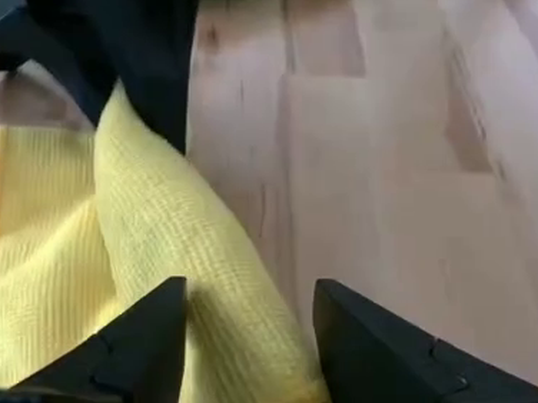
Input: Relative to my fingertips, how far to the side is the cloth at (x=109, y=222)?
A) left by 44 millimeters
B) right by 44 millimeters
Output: A
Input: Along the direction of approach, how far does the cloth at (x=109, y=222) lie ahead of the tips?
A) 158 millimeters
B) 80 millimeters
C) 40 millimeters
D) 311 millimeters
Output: C
